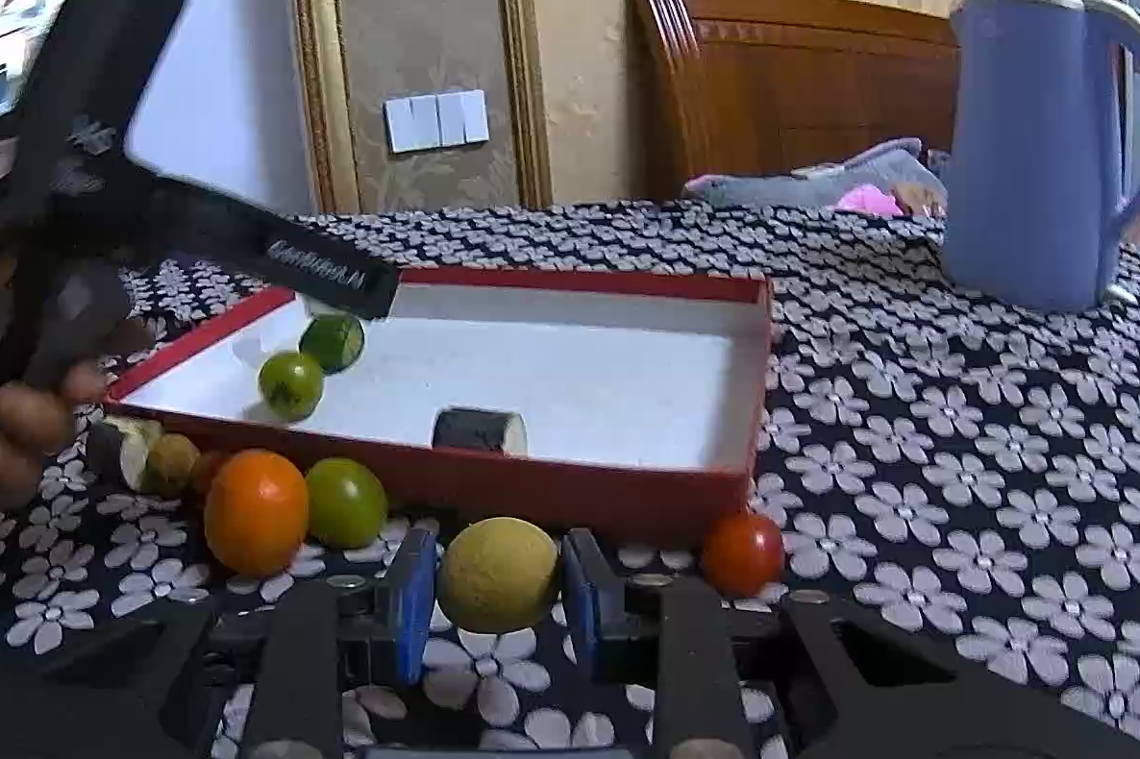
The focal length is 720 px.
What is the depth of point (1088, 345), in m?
0.340
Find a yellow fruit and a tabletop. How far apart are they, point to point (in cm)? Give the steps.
Yellow fruit: at (498, 575), depth ≈ 13.0 cm
Tabletop: at (1031, 465), depth ≈ 24.4 cm
Offset across the image ≈ 22.9 cm
Depth offset = 24.4 − 13.0 = 11.4 cm
Total distance = √(offset across the image² + depth offset²) = √(22.9² + 11.4²) = 25.6 cm
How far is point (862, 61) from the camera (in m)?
1.385
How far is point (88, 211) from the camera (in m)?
0.157
